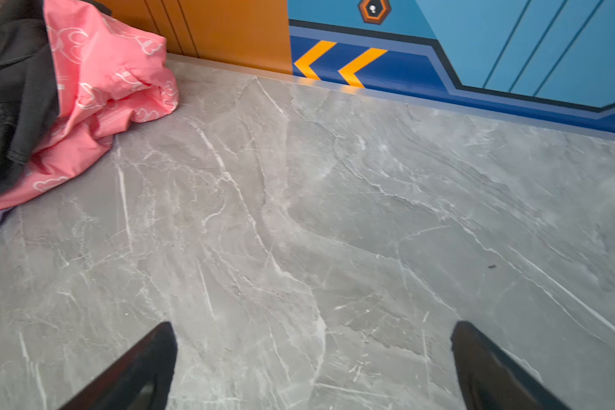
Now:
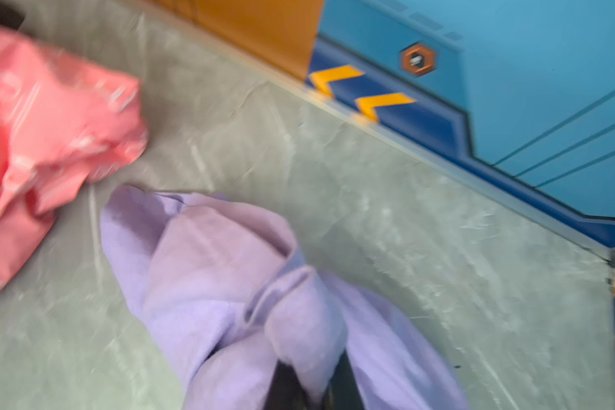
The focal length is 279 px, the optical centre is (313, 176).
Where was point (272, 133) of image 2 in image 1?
[267, 110]
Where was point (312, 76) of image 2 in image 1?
[296, 65]
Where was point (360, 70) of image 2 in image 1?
[332, 41]
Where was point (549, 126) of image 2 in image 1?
[513, 21]
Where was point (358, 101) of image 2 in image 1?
[340, 73]
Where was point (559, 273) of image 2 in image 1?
[588, 166]
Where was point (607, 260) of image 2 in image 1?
out of view
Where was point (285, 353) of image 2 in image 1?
moved
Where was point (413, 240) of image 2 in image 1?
[416, 164]
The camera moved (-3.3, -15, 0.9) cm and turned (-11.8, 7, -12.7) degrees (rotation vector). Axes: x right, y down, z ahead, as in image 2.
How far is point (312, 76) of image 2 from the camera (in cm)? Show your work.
Same point in image 1: (296, 65)
Lens distortion: small, but non-square pixels can throw off triangulation
Depth by eye ≈ 45.3 cm
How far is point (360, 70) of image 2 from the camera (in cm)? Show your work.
Same point in image 1: (332, 41)
Lens distortion: small, but non-square pixels can throw off triangulation
Depth by eye ≈ 40.4 cm
